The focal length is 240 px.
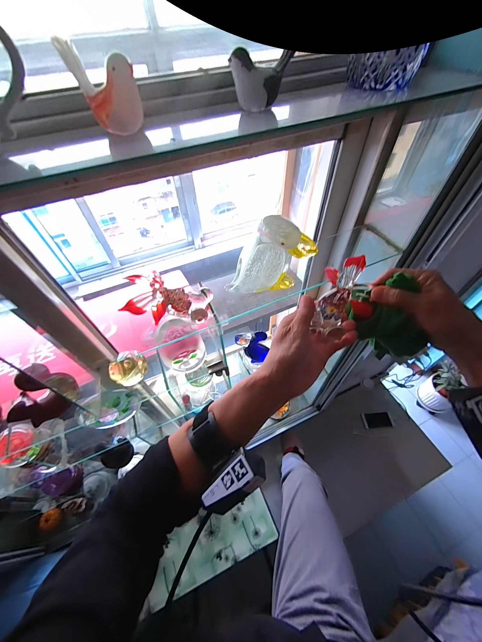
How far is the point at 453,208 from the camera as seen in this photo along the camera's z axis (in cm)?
36.8

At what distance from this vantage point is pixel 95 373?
46.7cm

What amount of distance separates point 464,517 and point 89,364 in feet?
6.79

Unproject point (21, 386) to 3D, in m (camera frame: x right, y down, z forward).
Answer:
(-0.314, 0.094, 0.351)

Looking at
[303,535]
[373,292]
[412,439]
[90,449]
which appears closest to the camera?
[373,292]

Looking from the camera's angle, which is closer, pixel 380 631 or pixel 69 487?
pixel 69 487

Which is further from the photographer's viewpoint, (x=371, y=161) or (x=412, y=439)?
(x=412, y=439)

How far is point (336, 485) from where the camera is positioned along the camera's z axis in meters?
1.07

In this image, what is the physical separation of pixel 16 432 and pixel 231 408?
472 millimetres

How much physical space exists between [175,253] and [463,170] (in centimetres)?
167.0

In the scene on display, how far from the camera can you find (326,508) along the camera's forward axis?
22.28 inches

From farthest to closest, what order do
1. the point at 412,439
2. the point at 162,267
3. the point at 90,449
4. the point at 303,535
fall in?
the point at 162,267 > the point at 412,439 > the point at 90,449 > the point at 303,535

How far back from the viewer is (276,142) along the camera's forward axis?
351 mm

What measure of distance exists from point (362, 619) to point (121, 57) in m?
0.79

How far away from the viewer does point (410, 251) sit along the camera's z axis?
16.88 inches

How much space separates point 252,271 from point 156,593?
108.8 centimetres

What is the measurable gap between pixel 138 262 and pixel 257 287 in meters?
1.57

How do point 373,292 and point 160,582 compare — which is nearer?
point 373,292

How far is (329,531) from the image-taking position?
1.699 ft

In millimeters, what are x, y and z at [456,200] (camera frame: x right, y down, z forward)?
(316, -178, 360)

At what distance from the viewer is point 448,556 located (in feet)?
4.54

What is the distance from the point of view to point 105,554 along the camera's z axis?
0.21m

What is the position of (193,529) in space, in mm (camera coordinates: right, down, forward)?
(-176, 775, 909)
